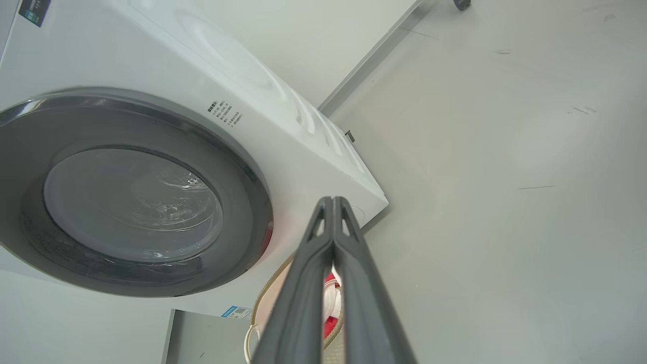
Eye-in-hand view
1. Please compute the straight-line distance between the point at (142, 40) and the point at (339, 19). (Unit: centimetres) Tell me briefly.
72.3 centimetres
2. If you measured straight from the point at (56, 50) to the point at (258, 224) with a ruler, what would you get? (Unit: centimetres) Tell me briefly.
Approximately 35.5 centimetres.
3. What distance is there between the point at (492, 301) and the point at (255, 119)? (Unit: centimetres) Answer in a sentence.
It's about 46.0 centimetres.
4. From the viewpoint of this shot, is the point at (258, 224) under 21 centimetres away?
No
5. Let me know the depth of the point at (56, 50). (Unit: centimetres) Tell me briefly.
Maybe 27.1 centimetres.
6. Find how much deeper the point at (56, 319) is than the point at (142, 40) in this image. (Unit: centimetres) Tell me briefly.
51.3 centimetres behind.
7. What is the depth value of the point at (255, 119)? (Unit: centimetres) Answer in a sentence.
I'd say 38.3 centimetres.
